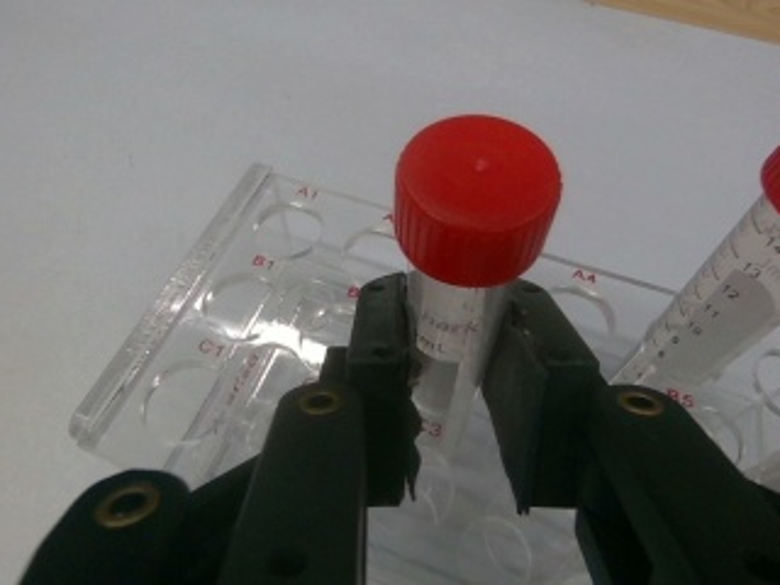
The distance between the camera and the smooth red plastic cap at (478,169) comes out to 5.7 centimetres.
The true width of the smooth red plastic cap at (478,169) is 1.7 centimetres.
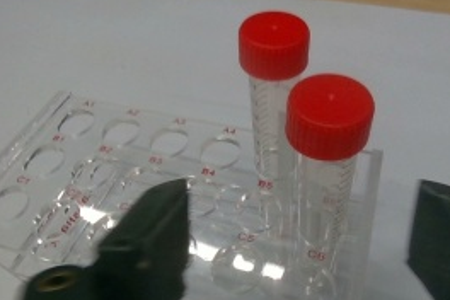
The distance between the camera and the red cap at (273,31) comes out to 10.4 centimetres.
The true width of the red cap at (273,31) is 1.9 centimetres.
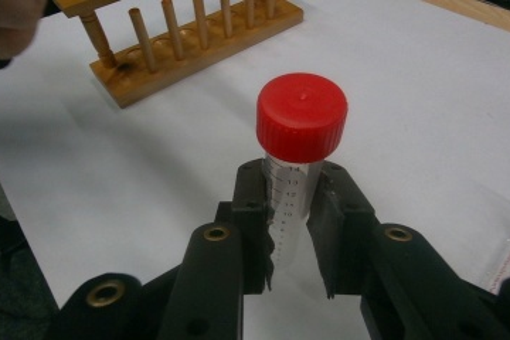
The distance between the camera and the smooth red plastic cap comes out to 6.0 centimetres.
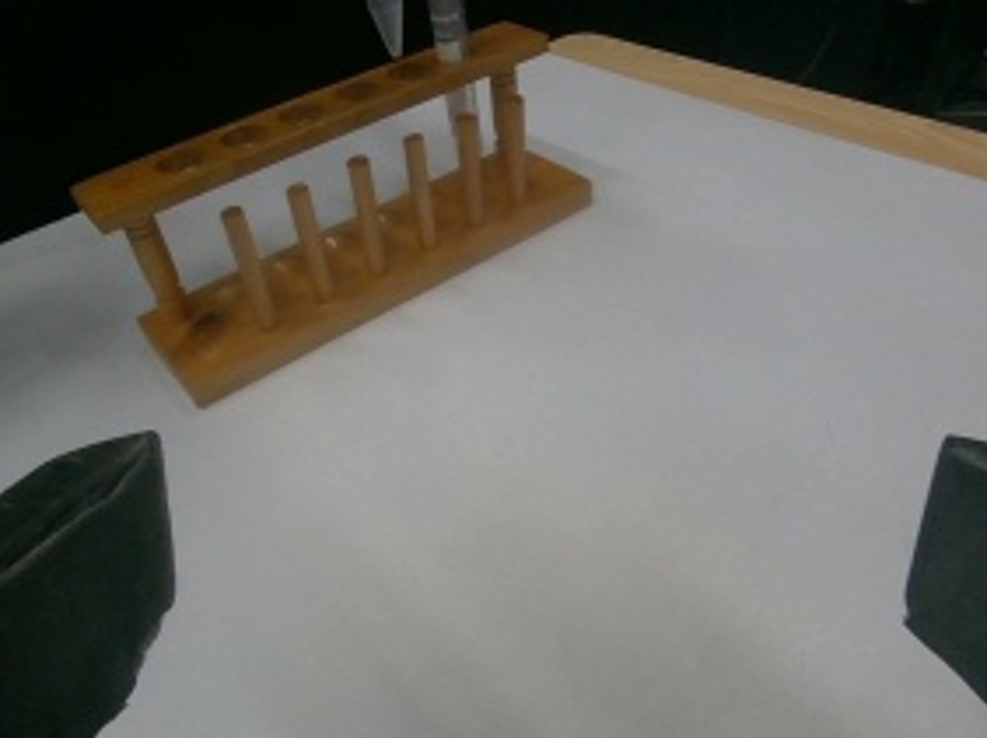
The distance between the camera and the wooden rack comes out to 35.2 centimetres.
